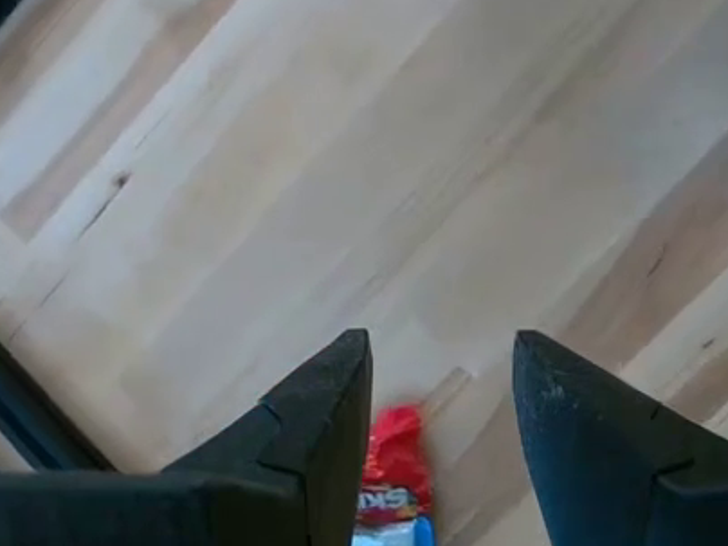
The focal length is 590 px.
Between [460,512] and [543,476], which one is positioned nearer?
[543,476]

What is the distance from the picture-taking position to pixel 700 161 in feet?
0.856

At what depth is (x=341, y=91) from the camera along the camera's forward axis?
11.57 inches

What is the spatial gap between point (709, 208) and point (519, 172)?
0.088m

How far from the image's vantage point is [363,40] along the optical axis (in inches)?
11.44

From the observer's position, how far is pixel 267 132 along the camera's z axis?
0.302 metres

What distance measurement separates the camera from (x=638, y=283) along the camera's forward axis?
0.269 meters

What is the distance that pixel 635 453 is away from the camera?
6.3cm

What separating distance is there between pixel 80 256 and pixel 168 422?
0.102 m

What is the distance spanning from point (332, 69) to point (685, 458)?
269 mm

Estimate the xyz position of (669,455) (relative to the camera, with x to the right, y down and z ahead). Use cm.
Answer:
(3.3, 2.0, 6.1)

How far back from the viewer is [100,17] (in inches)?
12.54

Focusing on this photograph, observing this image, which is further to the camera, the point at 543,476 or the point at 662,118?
the point at 662,118

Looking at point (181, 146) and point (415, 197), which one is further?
point (181, 146)

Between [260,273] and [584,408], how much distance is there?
9.69 inches

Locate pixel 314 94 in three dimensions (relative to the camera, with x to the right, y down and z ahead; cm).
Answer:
(-2.5, -9.1, 29.7)

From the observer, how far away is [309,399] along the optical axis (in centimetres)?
7.6

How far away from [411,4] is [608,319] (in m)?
0.181

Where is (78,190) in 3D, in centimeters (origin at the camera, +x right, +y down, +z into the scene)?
(-15.6, -4.6, 32.5)

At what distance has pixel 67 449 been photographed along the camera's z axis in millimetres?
316

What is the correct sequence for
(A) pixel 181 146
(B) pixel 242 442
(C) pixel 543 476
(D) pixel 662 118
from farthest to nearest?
(A) pixel 181 146 → (D) pixel 662 118 → (C) pixel 543 476 → (B) pixel 242 442

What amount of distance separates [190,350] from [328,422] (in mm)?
262

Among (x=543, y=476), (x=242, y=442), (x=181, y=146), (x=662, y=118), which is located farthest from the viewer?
(x=181, y=146)
